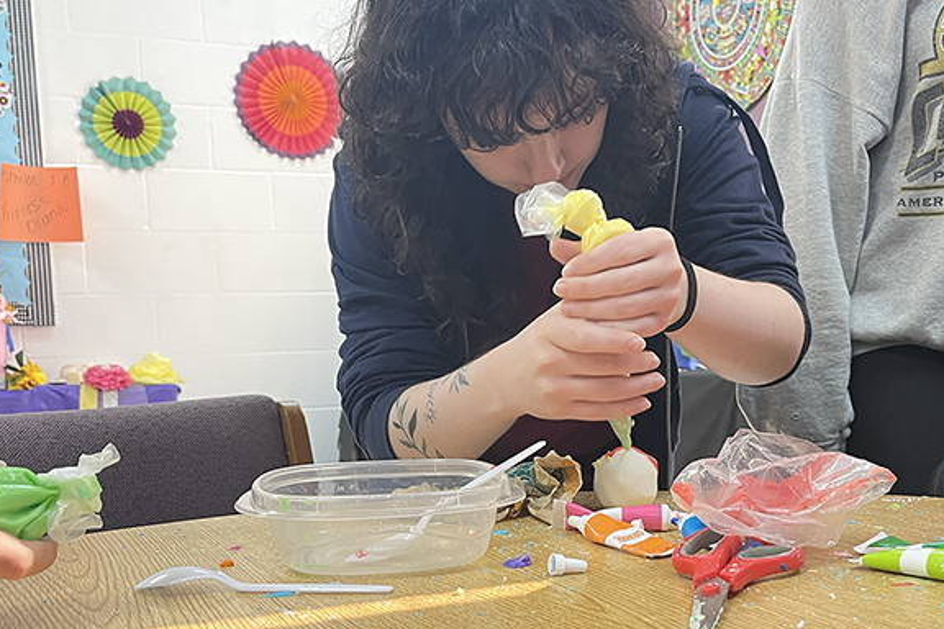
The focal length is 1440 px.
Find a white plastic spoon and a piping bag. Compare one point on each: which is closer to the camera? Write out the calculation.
White plastic spoon: pixel (254, 588), depth: about 84.5 cm
Piping bag: pixel (579, 220), depth: about 96.8 cm
Depths: 84.5 < 96.8
Closer: white plastic spoon
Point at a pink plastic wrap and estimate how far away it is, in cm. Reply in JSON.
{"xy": [779, 488], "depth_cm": 91.3}
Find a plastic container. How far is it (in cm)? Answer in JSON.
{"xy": [379, 515], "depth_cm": 88.7}
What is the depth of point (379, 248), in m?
1.210
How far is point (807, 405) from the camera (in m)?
1.436
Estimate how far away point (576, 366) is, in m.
0.969
